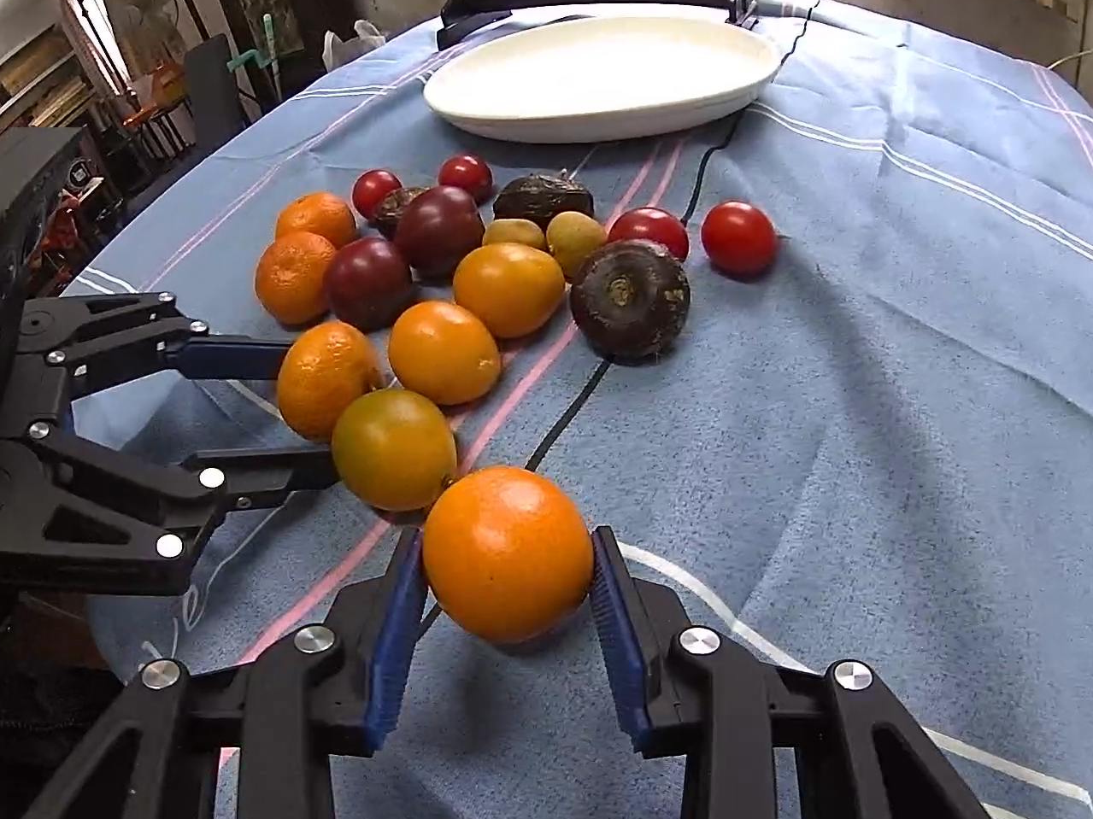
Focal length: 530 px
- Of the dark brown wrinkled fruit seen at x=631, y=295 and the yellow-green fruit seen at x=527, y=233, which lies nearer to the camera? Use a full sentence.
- When the dark brown wrinkled fruit seen at x=631, y=295 and the yellow-green fruit seen at x=527, y=233 are compared by distance to the camera, the closer is the dark brown wrinkled fruit.
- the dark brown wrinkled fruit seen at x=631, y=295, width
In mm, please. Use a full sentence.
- The width across the dark brown wrinkled fruit seen at x=631, y=295 works out to 42 mm.
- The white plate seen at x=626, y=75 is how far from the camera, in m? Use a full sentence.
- From the viewpoint of this photo, the white plate seen at x=626, y=75 is 0.336 m away.
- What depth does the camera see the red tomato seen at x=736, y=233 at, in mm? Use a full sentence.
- The depth of the red tomato seen at x=736, y=233 is 183 mm.
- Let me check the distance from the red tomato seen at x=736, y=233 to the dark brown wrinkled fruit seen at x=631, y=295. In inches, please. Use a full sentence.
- From the red tomato seen at x=736, y=233 to the dark brown wrinkled fruit seen at x=631, y=295 it is 2.2 in.
